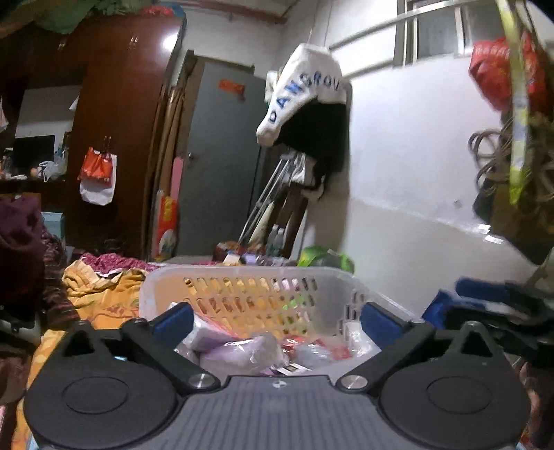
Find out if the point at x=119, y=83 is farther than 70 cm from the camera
Yes.
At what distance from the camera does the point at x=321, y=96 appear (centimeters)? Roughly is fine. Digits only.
115
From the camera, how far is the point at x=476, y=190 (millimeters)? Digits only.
621
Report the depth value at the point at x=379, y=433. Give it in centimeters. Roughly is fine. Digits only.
4
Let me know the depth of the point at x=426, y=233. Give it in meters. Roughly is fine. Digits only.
0.81
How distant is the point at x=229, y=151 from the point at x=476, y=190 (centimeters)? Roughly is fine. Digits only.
224
